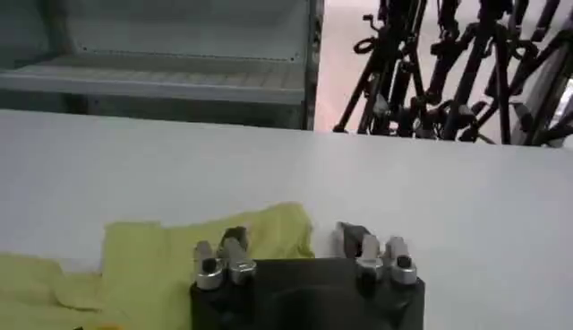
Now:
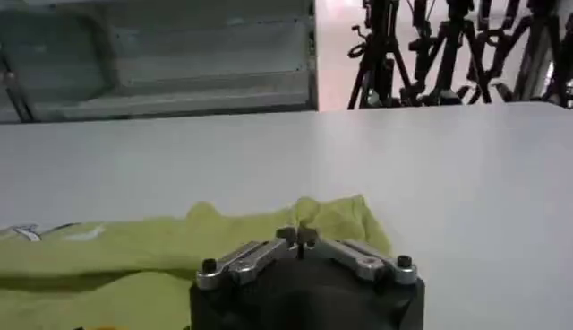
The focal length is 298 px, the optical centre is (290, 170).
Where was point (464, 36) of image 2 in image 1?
[493, 44]
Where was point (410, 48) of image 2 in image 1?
[432, 52]
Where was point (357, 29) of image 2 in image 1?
[370, 19]
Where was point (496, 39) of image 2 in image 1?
[522, 52]
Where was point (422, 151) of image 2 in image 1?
[510, 250]
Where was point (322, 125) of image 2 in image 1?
[334, 164]
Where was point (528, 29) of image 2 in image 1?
[566, 44]
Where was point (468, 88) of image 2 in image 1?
[485, 104]
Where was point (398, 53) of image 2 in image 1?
[415, 55]
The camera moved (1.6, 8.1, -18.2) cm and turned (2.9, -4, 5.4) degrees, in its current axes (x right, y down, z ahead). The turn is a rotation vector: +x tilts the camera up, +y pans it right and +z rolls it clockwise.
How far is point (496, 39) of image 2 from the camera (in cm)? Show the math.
Match in image 1: (522, 52)
Lens distortion: small
Without the rotation = (522, 52) rotated by (-2.9, 4, -5.4) degrees = (540, 40)
Parallax in x = 540 − 496 = 44 px
Pixels from centre = 540 − 290 = 250 px
Depth = (focal length × move right − pixels from centre × move ahead) ÷ parallax = (298 × 1.6 − 250 × (-18.2)) ÷ 44 = (476.8 − (-4550)) ÷ 44 = 5026.8 ÷ 44 = 114.2 cm
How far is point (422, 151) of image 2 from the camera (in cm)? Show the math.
Match in image 1: (510, 250)
Lens distortion: small
Without the rotation = (510, 250) rotated by (-2.9, 4, -5.4) degrees = (555, 248)
Parallax in x = 555 − 422 = 133 px
Pixels from centre = 555 − 290 = 265 px
Depth = (focal length × move right − pixels from centre × move ahead) ÷ parallax = (298 × 1.6 − 265 × (-18.2)) ÷ 133 = (476.8 − (-4823)) ÷ 133 = 5299.8 ÷ 133 = 39.8 cm
